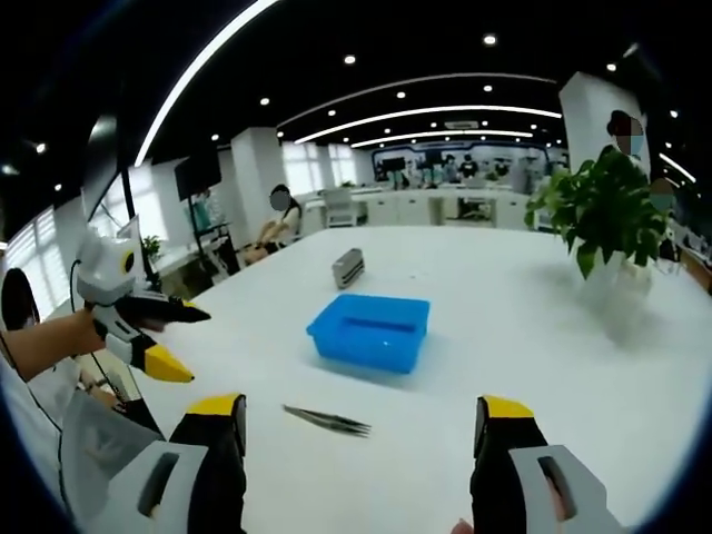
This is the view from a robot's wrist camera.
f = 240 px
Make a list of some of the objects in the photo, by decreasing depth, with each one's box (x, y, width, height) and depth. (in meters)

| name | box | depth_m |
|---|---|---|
| black monitor | [382, 157, 24, 15] | 5.306 |
| black monitor | [424, 149, 19, 19] | 4.786 |
| white office chair | [464, 177, 22, 12] | 3.895 |
| white office chair | [323, 188, 35, 40] | 3.064 |
| white desk | [303, 186, 225, 49] | 2.596 |
| white office chair | [534, 209, 20, 24] | 1.841 |
| white desk | [154, 238, 72, 38] | 1.747 |
| black monitor | [175, 150, 46, 50] | 1.401 |
| gray stapler | [333, 248, 32, 41] | 0.569 |
| blue plastic tray | [307, 294, 122, 80] | 0.403 |
| metal tweezers | [283, 405, 87, 32] | 0.249 |

